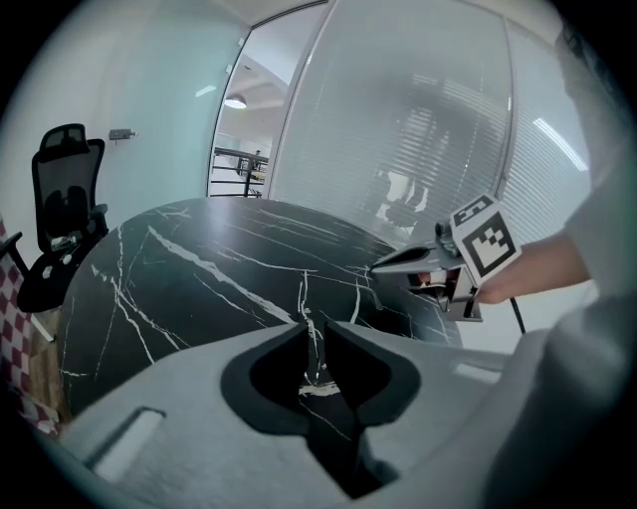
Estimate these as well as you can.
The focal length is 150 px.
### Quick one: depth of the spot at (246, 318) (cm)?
14.7 centimetres

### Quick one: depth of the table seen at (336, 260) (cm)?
32.2 centimetres

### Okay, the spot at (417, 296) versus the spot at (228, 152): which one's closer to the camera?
the spot at (417, 296)

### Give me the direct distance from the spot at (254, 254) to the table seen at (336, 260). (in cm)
16.8 centimetres

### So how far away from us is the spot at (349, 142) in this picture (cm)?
60.1 centimetres

